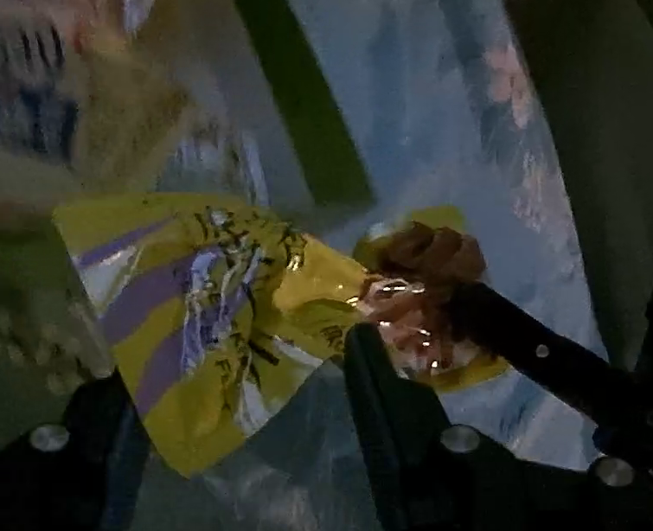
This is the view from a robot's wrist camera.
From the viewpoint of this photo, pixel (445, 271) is 19.5 cm away.
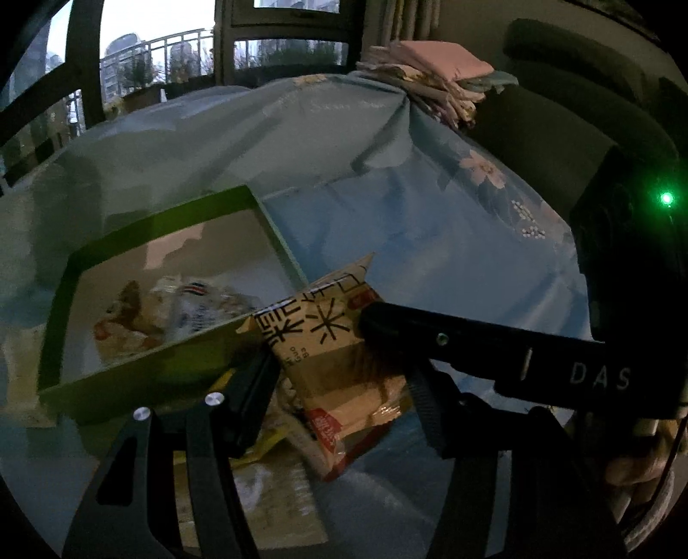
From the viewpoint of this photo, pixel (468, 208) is 43.5 cm away.
